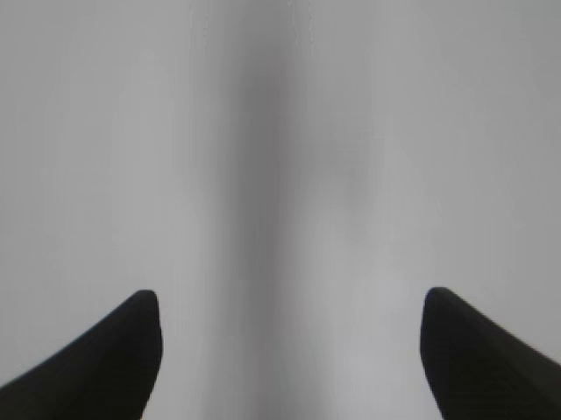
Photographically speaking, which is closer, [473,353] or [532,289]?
[473,353]

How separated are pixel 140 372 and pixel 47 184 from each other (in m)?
0.295

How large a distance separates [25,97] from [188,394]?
0.896 feet

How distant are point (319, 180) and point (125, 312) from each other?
240mm

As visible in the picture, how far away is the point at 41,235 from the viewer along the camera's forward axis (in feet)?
1.155

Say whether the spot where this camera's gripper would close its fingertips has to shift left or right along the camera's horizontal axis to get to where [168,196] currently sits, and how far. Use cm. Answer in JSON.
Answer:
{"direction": "left", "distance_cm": 9.1}

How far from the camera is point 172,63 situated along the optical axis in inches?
13.46

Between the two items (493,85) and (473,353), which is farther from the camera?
(493,85)

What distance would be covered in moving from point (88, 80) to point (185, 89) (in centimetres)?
8.0

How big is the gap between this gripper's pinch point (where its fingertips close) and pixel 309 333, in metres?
0.223

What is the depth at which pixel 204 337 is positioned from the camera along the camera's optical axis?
1.115 feet

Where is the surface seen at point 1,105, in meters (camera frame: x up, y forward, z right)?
(0.074, 0.357, -0.229)

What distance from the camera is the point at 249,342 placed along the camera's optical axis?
0.336 metres

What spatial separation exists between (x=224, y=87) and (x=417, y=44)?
0.491 ft

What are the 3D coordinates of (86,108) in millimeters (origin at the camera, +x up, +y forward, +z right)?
(71, 349, -156)

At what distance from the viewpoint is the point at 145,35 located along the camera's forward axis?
1.128 feet

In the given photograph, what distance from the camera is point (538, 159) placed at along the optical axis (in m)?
0.316

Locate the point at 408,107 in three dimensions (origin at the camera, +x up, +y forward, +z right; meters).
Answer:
(0.067, 0.326, 0.097)

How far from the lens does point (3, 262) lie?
35.5 centimetres

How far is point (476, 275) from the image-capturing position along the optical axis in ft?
1.055

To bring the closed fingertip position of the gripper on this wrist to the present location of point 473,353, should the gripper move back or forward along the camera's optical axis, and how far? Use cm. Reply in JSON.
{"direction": "back", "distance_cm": 3.0}

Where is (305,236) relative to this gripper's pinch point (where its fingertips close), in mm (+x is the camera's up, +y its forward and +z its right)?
(4, 211, 17)

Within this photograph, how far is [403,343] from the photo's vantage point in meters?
0.323

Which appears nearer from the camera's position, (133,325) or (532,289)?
(133,325)

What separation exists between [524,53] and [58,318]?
41.2cm
